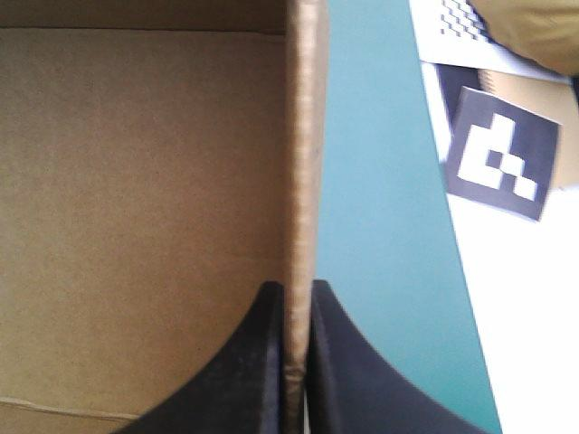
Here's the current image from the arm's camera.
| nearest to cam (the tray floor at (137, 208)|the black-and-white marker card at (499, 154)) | the tray floor |
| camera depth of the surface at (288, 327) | 3.6 inches |
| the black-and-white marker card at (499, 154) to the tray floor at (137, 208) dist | 15.4 inches |
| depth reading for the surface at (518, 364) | 16.4 inches |
